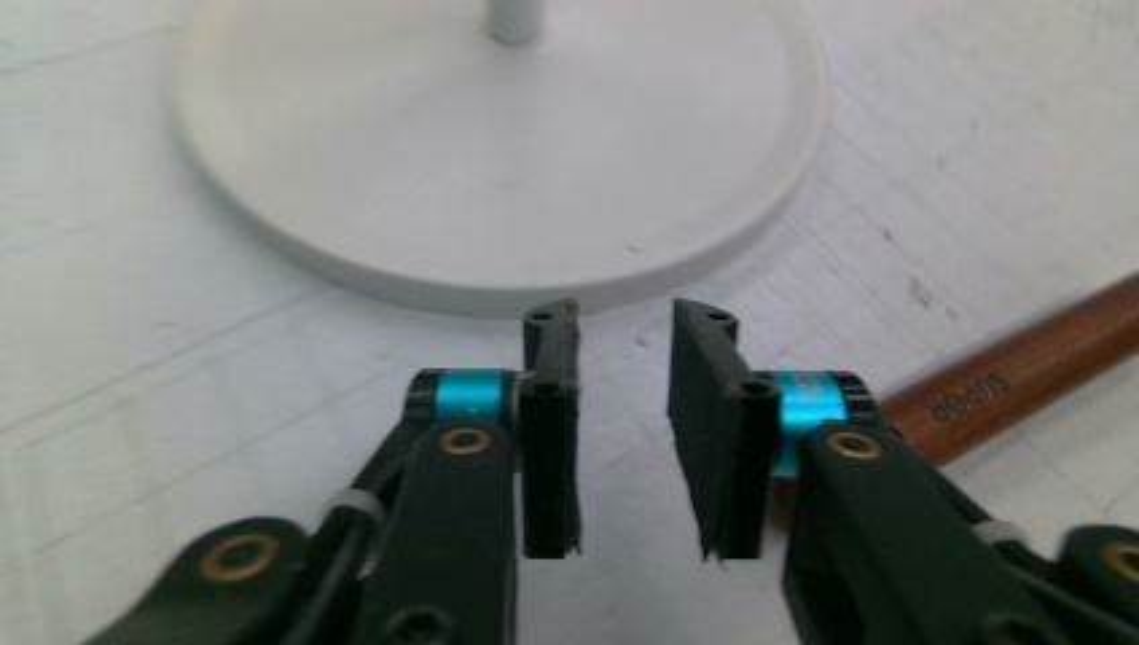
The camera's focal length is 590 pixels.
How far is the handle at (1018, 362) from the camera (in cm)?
13.8
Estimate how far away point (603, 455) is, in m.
0.14
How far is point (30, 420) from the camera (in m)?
0.13
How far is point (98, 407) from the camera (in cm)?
13.3
